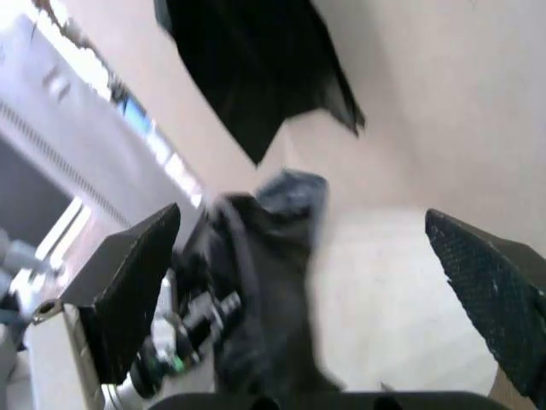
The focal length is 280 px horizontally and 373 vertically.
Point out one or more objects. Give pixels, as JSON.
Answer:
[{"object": "bag", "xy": [255, 282]}]

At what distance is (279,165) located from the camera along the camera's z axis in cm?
64.6
